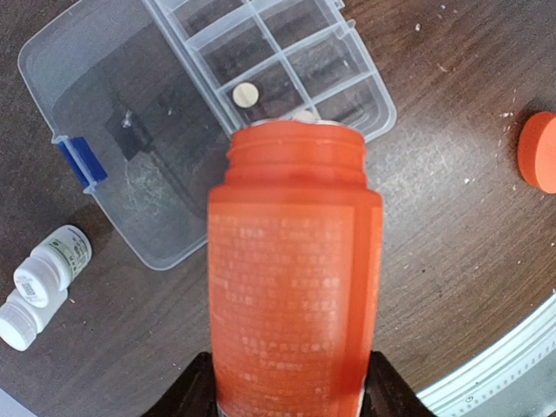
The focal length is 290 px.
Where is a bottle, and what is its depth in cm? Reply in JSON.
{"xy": [296, 216], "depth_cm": 6.3}
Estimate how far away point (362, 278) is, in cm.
6.9
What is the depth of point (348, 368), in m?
0.069
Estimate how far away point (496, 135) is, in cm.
13.8
